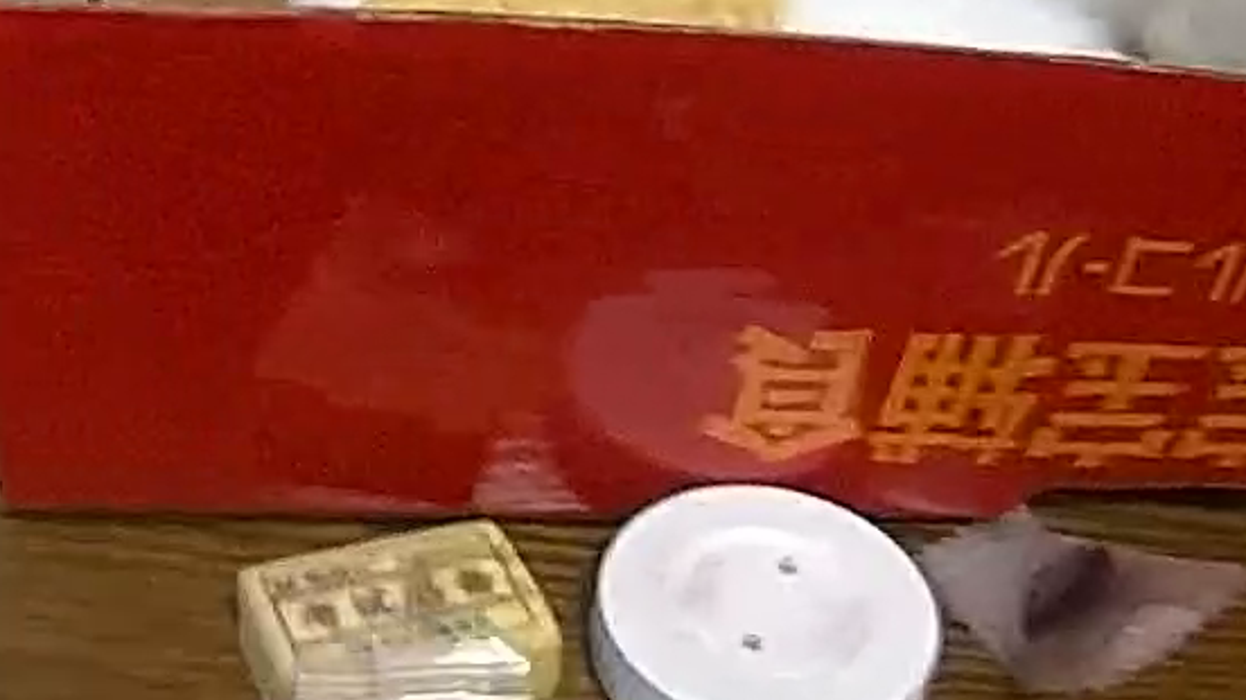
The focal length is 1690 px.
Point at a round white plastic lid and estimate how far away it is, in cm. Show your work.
Pixel: (768, 633)
Endpoints: (595, 583), (926, 683)
Size in pixels = sqrt((926 - 595)**2 + (683 - 583)**2) = 346 px
Real size ~ 4.0 cm
Depth = focal length * real size / size in pixels = 1690 * 4.0 / 346 = 19.5 cm
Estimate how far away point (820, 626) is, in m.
0.192
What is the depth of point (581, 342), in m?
0.193
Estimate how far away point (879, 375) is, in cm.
19.9
